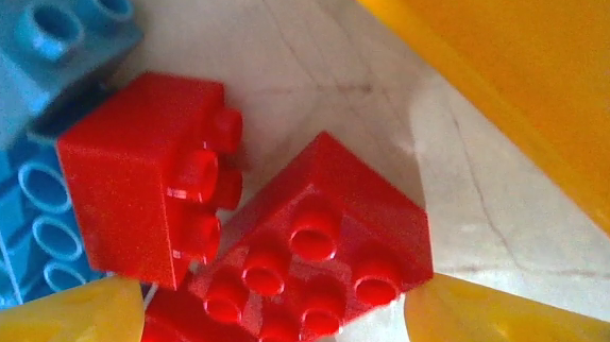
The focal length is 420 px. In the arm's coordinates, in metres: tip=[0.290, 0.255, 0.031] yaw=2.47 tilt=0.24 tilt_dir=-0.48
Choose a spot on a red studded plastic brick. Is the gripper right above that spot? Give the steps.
Red studded plastic brick: pixel (319, 241)
Spot straight below the gripper: (272, 293)
Error right in the picture ~ 0.009 m
Error up in the picture ~ 0.019 m
Picture right, in the arm's axes = (cos(yaw), sin(yaw)) = (cos(2.47), sin(2.47)) = (-0.783, 0.622)
Picture up, in the arm's axes = (-sin(yaw), cos(yaw)) = (-0.622, -0.783)
Move = error right * picture right + error up * picture up = 0.009 * (-0.783, 0.622) + 0.019 * (-0.622, -0.783) = (-0.019, -0.009) m
Target = tip + move = (0.290, 0.255) + (-0.019, -0.009) = (0.271, 0.246) m
Length of the move = sqrt((-0.019)**2 + (-0.009)**2) = 0.021 m
Lined up (within 0.02 m)? 0.021 >= 0.02, so no
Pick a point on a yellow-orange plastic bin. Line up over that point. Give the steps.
Yellow-orange plastic bin: pixel (484, 7)
Spot straight below the gripper: (272, 293)
Error right in the picture ~ 0.033 m
Error up in the picture ~ 0.060 m
Picture right, in the arm's axes = (cos(yaw), sin(yaw)) = (cos(2.47), sin(2.47)) = (-0.783, 0.622)
Picture up, in the arm's axes = (-sin(yaw), cos(yaw)) = (-0.622, -0.783)
Move = error right * picture right + error up * picture up = 0.033 * (-0.783, 0.622) + 0.060 * (-0.622, -0.783) = (-0.063, -0.026) m
Target = tip + move = (0.290, 0.255) + (-0.063, -0.026) = (0.227, 0.229) m
Length of the move = sqrt((-0.063)**2 + (-0.026)**2) = 0.068 m
Already lined up (within 0.02 m)? 0.068 >= 0.02, so no
